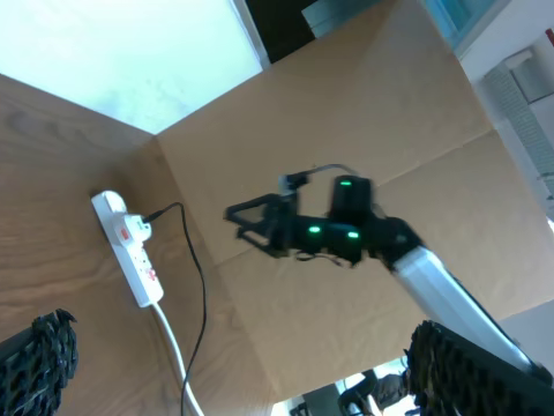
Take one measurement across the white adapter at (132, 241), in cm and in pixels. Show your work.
Real size ≈ 20.5 cm
Edges: (109, 191), (160, 299)
Size in pixels = sqrt((160 - 109)^2 + (299 - 191)^2) = 119 px
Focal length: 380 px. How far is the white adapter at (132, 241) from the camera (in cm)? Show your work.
Depth = focal length * real size / size in pixels = 380 * 20.5 / 119 = 65.5 cm
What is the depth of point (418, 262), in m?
0.492
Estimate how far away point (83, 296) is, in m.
0.515
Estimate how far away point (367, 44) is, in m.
0.918
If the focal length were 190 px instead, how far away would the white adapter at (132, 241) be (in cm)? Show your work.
Depth = focal length * real size / size in pixels = 190 * 20.5 / 119 = 32.7 cm
